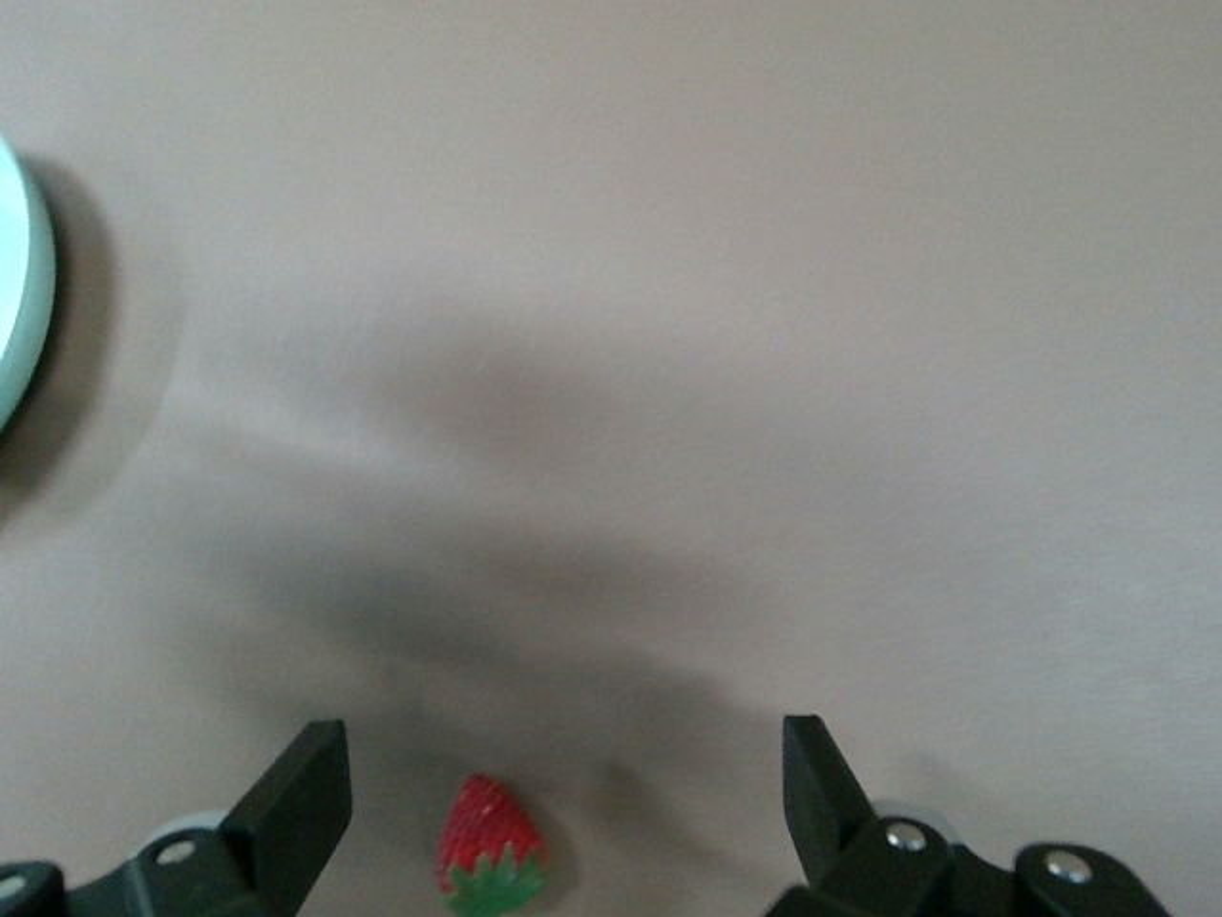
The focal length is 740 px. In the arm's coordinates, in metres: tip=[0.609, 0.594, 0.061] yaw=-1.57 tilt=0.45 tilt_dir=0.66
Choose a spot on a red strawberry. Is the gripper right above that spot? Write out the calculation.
Red strawberry: pixel (493, 854)
Where the gripper would land: (630, 707)
Error right in the image ≈ -0.038 m
Error up in the image ≈ -0.039 m
Image right, in the arm's axes = (cos(yaw), sin(yaw)) = (cos(-1.57), sin(-1.57)) = (0.001, -1.000)
Image up, in the arm's axes = (-sin(yaw), cos(yaw)) = (1.000, 0.001)
Move = error right × image right + error up × image up = -0.038 × (0.001, -1.000) + (-0.039) × (1.000, 0.001) = (-0.039, 0.038) m
Goal = tip + move = (0.609, 0.594) + (-0.039, 0.038) = (0.570, 0.632) m
Distance to move = √((-0.039)² + 0.038²) = 0.054 m
Lined up (within 0.02 m)? 0.054 ≥ 0.02, so no
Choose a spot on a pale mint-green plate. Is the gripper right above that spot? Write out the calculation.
Pale mint-green plate: pixel (27, 247)
Where the gripper would land: (630, 707)
Error right in the image ≈ -0.242 m
Error up in the image ≈ 0.177 m
Image right, in the arm's axes = (cos(yaw), sin(yaw)) = (cos(-1.57), sin(-1.57)) = (0.001, -1.000)
Image up, in the arm's axes = (-sin(yaw), cos(yaw)) = (1.000, 0.001)
Move = error right × image right + error up × image up = -0.242 × (0.001, -1.000) + 0.177 × (1.000, 0.001) = (0.177, 0.242) m
Goal = tip + move = (0.609, 0.594) + (0.177, 0.242) = (0.786, 0.836) m
Distance to move = √(0.177² + 0.242²) = 0.300 m
Lined up (within 0.02 m)? 0.300 ≥ 0.02, so no
